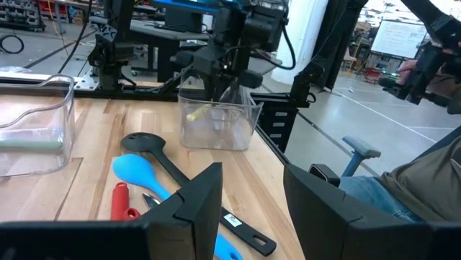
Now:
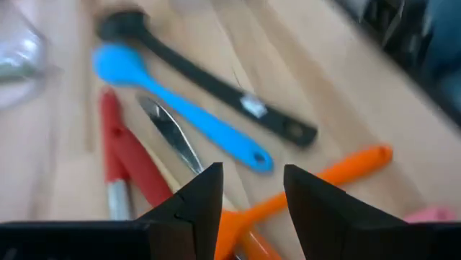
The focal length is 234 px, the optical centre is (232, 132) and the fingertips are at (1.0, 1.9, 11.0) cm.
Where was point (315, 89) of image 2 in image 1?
[275, 220]
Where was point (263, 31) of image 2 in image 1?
[242, 174]
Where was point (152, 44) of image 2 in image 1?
[161, 159]
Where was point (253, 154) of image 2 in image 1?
[229, 253]
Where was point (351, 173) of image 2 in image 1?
out of view
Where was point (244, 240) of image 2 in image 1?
out of view
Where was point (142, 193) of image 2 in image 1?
out of view
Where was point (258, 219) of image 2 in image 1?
out of view
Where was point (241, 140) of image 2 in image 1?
[222, 242]
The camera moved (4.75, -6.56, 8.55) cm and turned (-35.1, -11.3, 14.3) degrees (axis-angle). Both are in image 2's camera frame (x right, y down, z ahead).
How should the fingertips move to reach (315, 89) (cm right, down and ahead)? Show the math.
Same point in image 1: (275, 220)
Lens distortion: small
Without the rotation = (275, 220) rotated by (35.1, 11.3, -14.3) degrees = (328, 53)
Parallax in y = 53 - 89 = -36 px
Pixels from centre = 53 - 132 = -79 px
Depth = (focal length * move down - pixels from centre * move ahead) / parallax = (234 * (-6.56) - (-79) * 8.55) / (-36) = (-1535.04 - (-675.45)) / (-36) = -859.59 / (-36) = 23.9 cm
Right of the camera = (x - centre x) * depth / focal length = (315 - 232) * 23.9 / 234 = 8.5 cm
Down from the camera = (y - centre y) * depth / focal length = (89 - 132) * 23.9 / 234 = -4.4 cm
Offset = (right, down, depth) - fingertips = (8.5, -4.4, 23.9) - (1.0, 1.9, 11.0) = (7.5, -6.3, 12.9) cm
Between the fingers? no
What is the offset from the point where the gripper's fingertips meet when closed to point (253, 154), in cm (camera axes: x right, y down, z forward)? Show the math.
Same point in image 1: (229, 253)
Lens distortion: small
Without the rotation = (229, 253) rotated by (35.1, 11.3, -14.3) degrees = (285, 94)
Parallax in y = 94 - 154 = -60 px
Pixels from centre = 94 - 132 = -38 px
Depth = (focal length * move down - pixels from centre * move ahead) / parallax = (234 * (-6.56) - (-38) * 8.55) / (-60) = (-1535.04 - (-324.9)) / (-60) = -1210.14 / (-60) = 20.2 cm
Right of the camera = (x - centre x) * depth / focal length = (253 - 232) * 20.2 / 234 = 1.8 cm
Down from the camera = (y - centre y) * depth / focal length = (154 - 132) * 20.2 / 234 = 1.9 cm
Offset = (right, down, depth) - fingertips = (1.8, 1.9, 20.2) - (1.0, 1.9, 11.0) = (0.8, 0.0, 9.2) cm
Between the fingers? no
